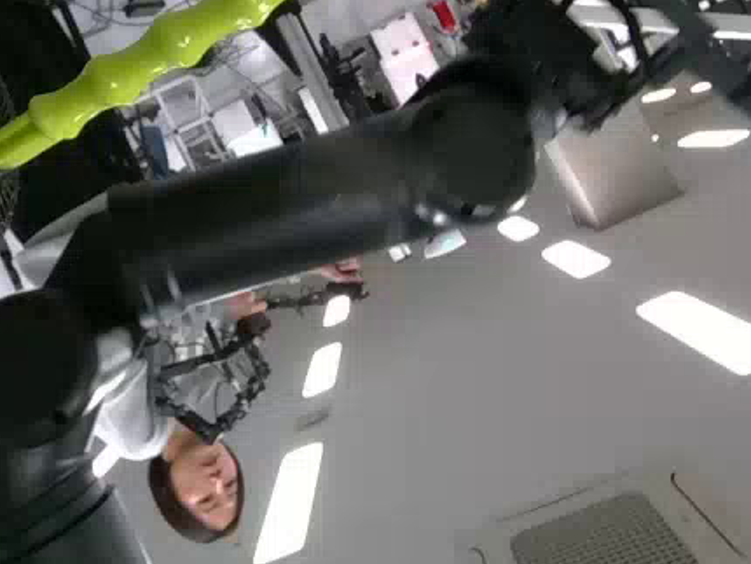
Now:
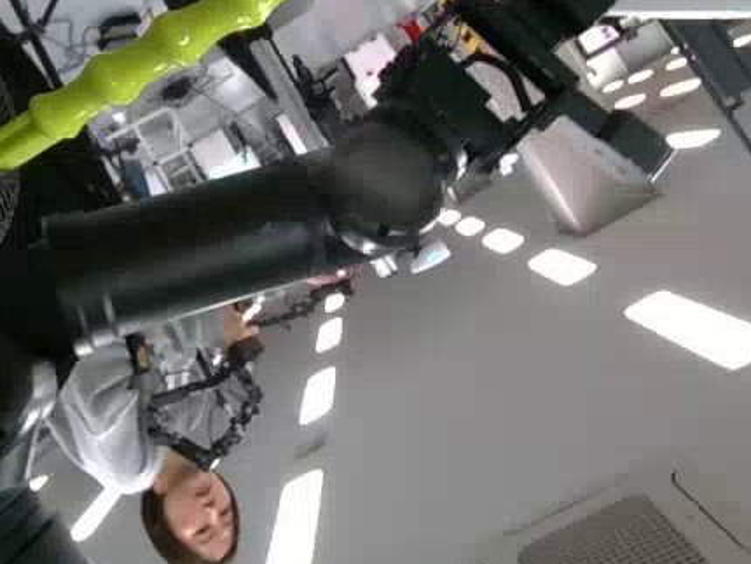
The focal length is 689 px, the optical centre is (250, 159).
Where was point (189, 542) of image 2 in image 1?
[193, 509]
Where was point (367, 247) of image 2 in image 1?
moved
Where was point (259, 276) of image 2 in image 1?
moved
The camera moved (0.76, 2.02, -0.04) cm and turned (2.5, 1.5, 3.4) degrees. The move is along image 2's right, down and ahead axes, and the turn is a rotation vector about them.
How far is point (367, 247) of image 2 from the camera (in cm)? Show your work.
In image 1: it moved, so can't triangulate
Depth by eye ≈ 38.4 cm
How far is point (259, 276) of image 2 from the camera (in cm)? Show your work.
In image 1: it moved, so can't triangulate
Depth by eye ≈ 38.2 cm
